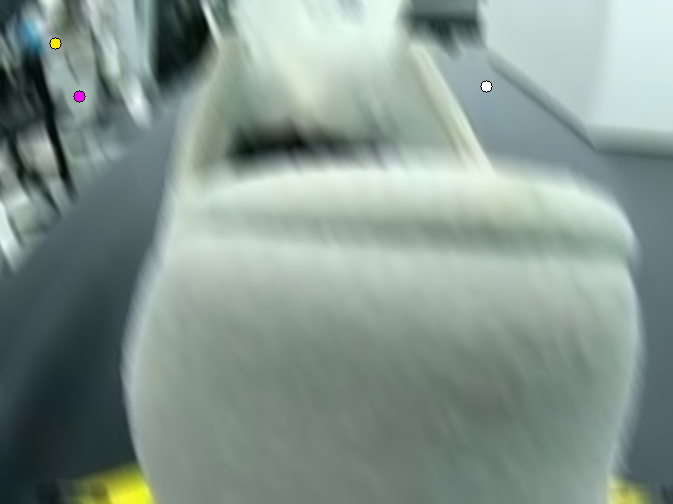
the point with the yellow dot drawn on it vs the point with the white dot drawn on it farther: the point with the yellow dot drawn on it
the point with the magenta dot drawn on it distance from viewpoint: 216 centimeters
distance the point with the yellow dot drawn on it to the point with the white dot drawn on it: 174 centimeters
